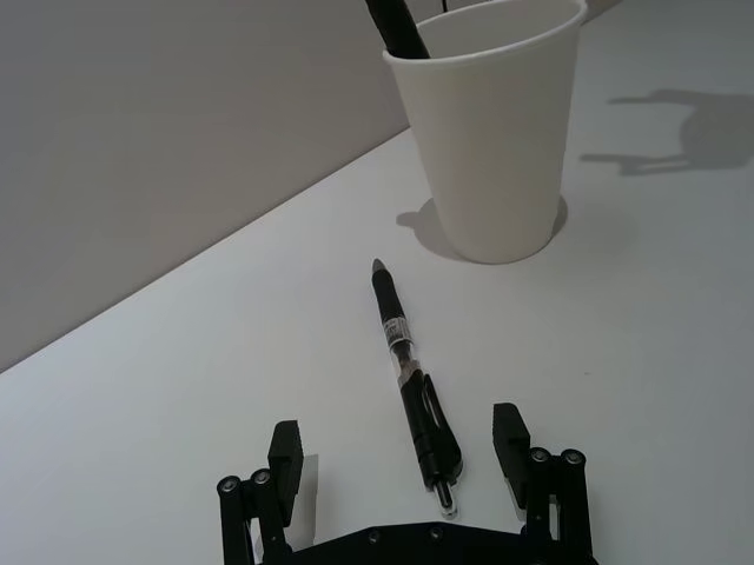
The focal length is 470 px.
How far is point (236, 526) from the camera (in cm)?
14.0
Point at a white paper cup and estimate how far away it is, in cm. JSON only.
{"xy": [488, 102], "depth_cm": 18.5}
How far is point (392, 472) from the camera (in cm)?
17.7
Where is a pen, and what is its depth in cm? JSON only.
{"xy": [407, 40], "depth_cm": 20.3}
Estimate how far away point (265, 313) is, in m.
0.267
